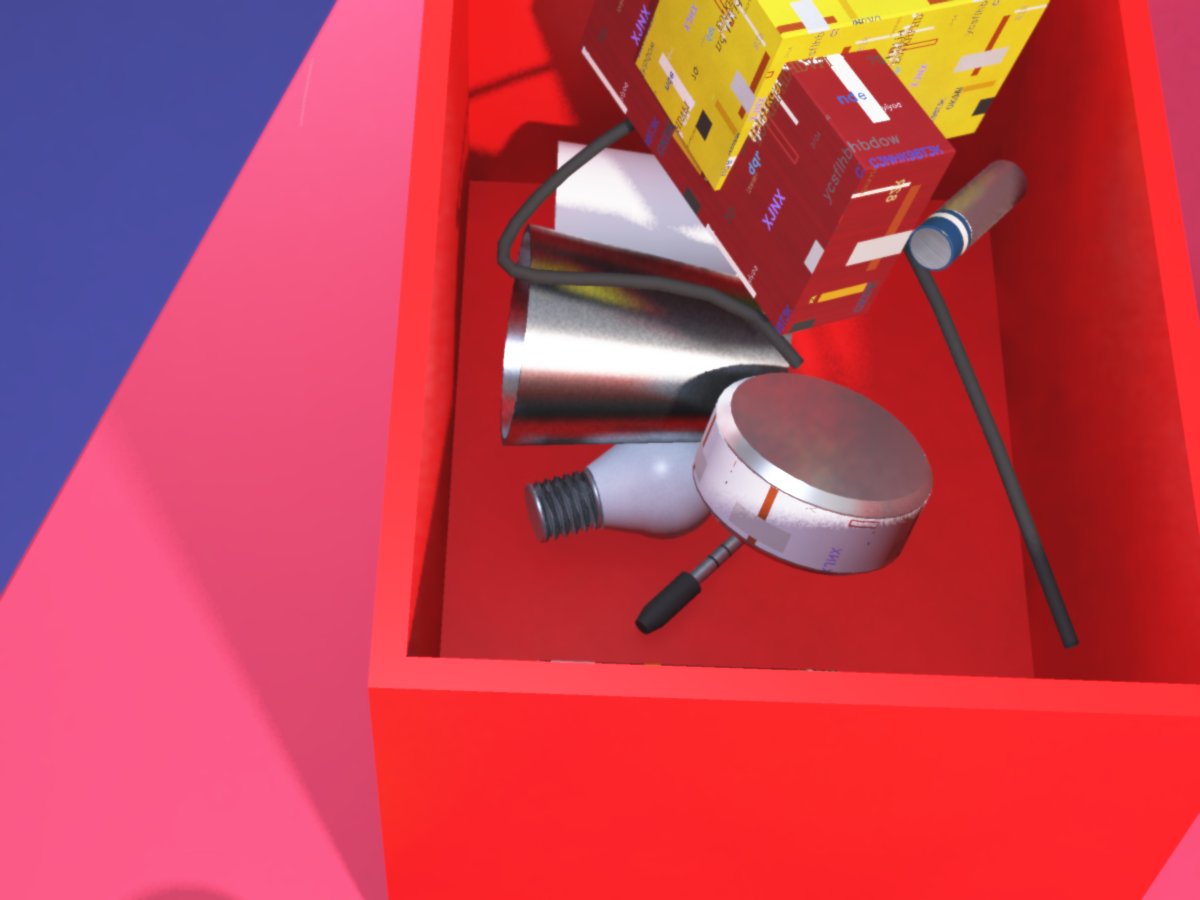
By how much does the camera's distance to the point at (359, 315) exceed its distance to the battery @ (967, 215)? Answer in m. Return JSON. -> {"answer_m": 0.157}
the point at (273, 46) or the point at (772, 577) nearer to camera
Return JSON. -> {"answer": "point at (772, 577)"}
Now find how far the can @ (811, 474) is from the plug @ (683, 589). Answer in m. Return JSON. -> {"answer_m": 0.125}
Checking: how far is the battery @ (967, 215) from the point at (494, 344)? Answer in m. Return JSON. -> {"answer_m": 0.239}
